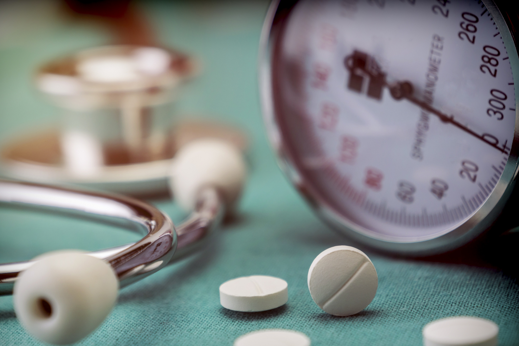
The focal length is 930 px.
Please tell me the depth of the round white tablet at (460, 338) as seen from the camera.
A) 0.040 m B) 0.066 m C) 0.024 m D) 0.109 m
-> D
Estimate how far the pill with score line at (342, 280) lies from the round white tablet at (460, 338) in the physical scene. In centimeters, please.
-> 1.8 cm.
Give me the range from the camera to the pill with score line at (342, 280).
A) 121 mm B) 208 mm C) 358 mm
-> A
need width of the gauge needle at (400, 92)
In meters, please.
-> 0.003 m.
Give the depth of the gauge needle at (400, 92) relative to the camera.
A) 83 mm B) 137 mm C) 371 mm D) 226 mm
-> B
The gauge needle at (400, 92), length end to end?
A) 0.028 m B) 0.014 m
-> A
